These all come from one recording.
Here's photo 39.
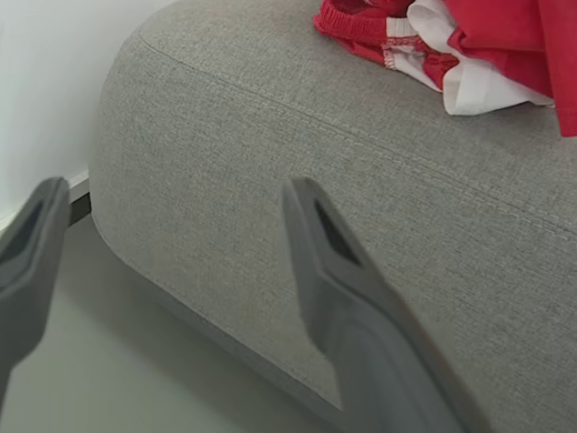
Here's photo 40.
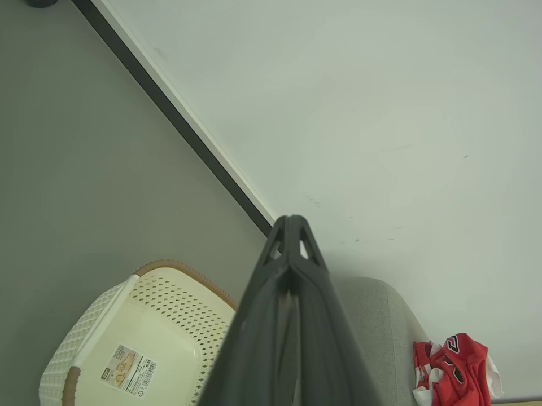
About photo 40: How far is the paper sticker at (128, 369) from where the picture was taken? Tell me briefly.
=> Its depth is about 447 mm.
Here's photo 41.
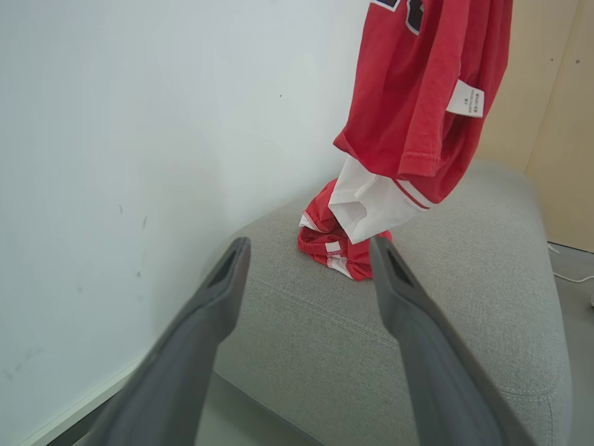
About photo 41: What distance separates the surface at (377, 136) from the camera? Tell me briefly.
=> 281 mm, roughly.
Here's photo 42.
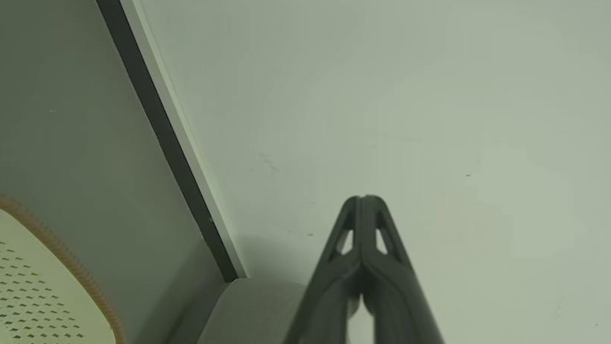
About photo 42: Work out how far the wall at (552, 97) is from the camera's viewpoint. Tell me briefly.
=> 460 mm or so.
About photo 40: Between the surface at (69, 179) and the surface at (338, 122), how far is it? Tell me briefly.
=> Looks like 527 mm.
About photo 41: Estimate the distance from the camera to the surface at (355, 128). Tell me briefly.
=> Somewhere near 283 mm.
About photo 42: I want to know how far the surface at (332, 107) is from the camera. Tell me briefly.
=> The surface at (332, 107) sits about 595 mm away.
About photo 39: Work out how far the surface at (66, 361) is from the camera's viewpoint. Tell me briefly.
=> Close to 523 mm.
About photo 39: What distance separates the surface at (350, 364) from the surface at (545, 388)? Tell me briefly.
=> About 307 mm apart.
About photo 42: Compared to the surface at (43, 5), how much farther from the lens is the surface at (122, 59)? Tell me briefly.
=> 105 mm behind.
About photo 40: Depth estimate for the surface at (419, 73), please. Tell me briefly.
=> Somewhere near 523 mm.
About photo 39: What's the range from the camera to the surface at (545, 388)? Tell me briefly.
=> Estimated at 358 mm.
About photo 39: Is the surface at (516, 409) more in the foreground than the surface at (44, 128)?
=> yes
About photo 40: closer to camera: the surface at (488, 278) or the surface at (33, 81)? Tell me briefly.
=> It looks like the surface at (33, 81) is nearer.
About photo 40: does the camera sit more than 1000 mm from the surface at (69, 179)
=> no
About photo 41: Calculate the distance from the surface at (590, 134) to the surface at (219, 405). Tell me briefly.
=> Looks like 1576 mm.
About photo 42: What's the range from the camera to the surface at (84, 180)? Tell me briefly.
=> 574 mm from the camera.
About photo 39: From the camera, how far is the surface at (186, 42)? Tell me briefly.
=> About 407 mm.
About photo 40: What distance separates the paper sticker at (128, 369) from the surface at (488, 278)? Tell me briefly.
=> They're about 963 mm apart.
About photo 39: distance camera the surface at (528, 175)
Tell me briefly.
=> The depth is 353 mm.
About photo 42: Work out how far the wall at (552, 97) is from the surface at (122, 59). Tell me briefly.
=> About 654 mm, straight-line.
